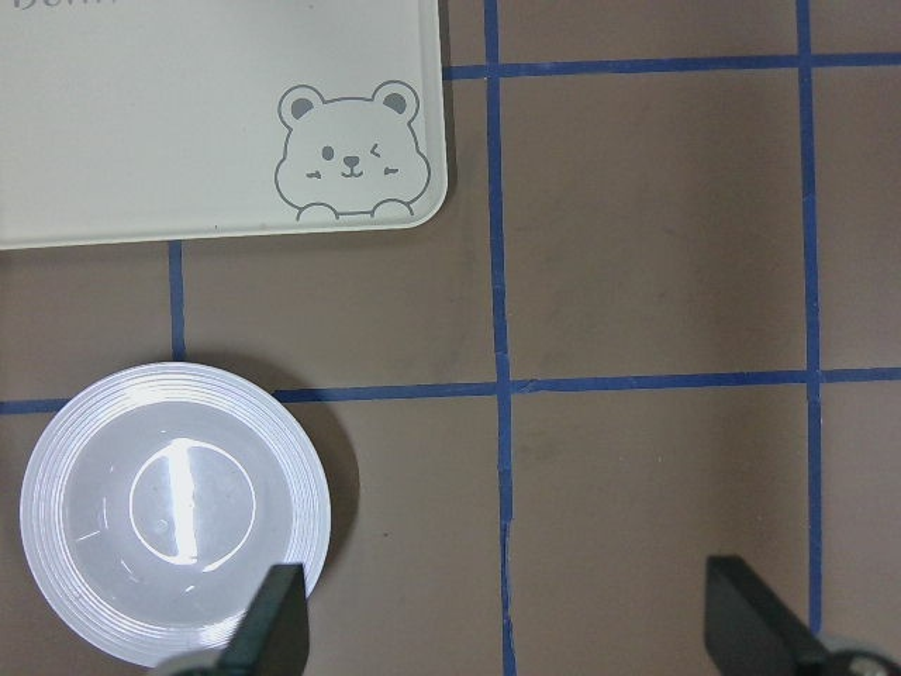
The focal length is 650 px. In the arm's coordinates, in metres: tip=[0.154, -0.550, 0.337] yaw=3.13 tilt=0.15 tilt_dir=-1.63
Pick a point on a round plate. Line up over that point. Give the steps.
Round plate: at (176, 482)
Going straight down, the gripper lands at: (468, 429)
Offset right in the image ≈ -0.220 m
Offset up in the image ≈ -0.035 m
Image right, in the arm's axes = (cos(yaw), sin(yaw)) = (cos(3.13), sin(3.13)) = (-1.000, 0.012)
Image up, in the arm's axes = (-sin(yaw), cos(yaw)) = (-0.012, -1.000)
Move = offset right · image right + offset up · image up = -0.220 · (-1.000, 0.012) + (-0.035) · (-0.012, -1.000) = (0.220, 0.032) m
Target = tip + move = (0.154, -0.550) + (0.220, 0.032) = (0.374, -0.518) m
Length of the move = √(0.220² + 0.032²) = 0.222 m
Lined up before moving (within 0.02 m)? 0.222 ≥ 0.02, so no
